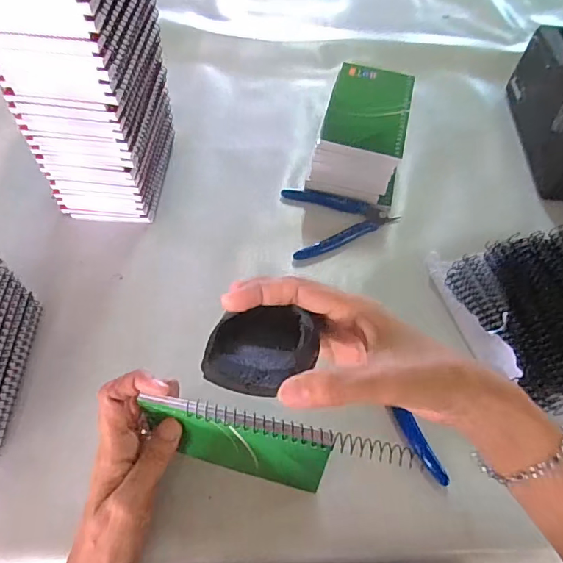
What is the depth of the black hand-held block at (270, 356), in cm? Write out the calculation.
Opposite edges: (204, 351), (319, 351)
Real size: about 7.0 cm
Size in pixels = 319 - 204 = 115 px
Focal length: about 460 px
Depth = focal length * real size / size in pixels = 460 * 7.0 / 115 = 28.0 cm
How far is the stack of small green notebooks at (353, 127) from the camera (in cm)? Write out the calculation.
Opposite edges: (379, 68), (345, 197)
Real size: about 14.6 cm
Size in pixels = sqrt((379 - 345)^2 + (197 - 68)^2) = 133 px
Depth = focal length * real size / size in pixels = 460 * 14.6 / 133 = 50.5 cm
